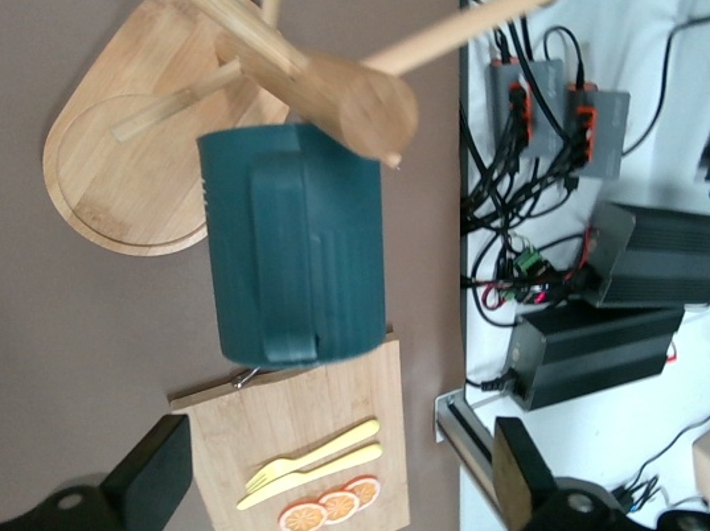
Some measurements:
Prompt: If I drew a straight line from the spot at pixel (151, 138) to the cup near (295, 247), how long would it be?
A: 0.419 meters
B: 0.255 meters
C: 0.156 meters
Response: B

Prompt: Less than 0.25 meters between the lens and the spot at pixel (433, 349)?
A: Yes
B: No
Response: B

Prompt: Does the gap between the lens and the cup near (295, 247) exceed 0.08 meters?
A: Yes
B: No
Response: A

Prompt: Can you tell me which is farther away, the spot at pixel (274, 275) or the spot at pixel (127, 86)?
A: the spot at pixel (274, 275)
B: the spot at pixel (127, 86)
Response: B

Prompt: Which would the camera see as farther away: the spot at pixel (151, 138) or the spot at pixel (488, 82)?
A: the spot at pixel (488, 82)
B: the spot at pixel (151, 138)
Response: A

